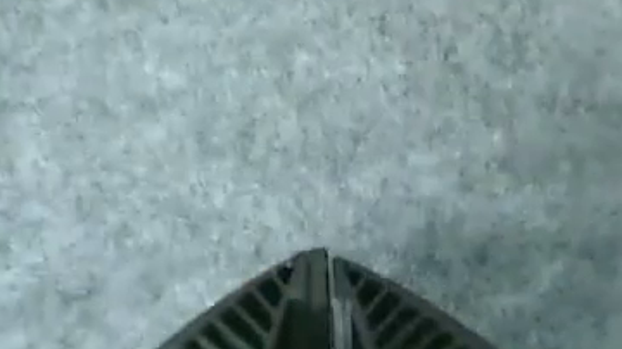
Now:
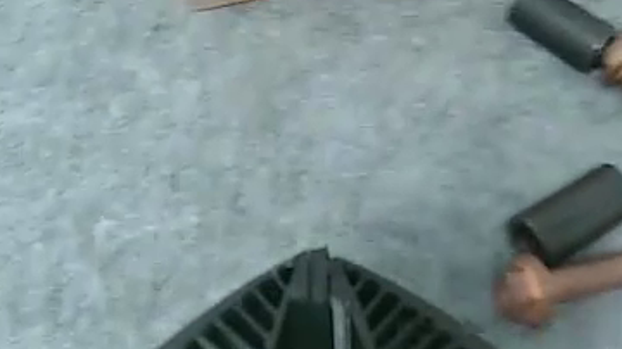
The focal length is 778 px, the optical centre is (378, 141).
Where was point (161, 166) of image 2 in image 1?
[367, 7]
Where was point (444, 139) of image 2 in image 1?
out of view
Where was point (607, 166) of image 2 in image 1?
out of view
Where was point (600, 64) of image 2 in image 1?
out of view
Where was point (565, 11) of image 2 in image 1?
out of view
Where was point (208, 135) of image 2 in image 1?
out of view
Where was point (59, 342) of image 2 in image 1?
[248, 182]
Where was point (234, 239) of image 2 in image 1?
[444, 99]
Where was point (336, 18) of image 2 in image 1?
out of view
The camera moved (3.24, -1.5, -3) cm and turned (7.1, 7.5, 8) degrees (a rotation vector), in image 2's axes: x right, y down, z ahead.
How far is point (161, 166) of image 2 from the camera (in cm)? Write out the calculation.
Match in image 1: (367, 7)
Lens distortion: small
With the camera's turn undone = (367, 7) rotated by (-7.1, -7.5, -8) degrees = (253, 113)
Shift in x = 253 - 161 = 92 px
Pixels from centre = 253 - 378 = -125 px
Depth = (focal length * move right - pixels from centre * move ahead) / shift = (778 * 3.24 - (-125) * (-3)) / 92 = (2520.72 - 375) / 92 = 2145.72 / 92 = 23.3 cm
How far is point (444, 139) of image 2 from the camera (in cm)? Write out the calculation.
Match in image 1: out of view, so can't triangulate
Depth ~ 24.7 cm
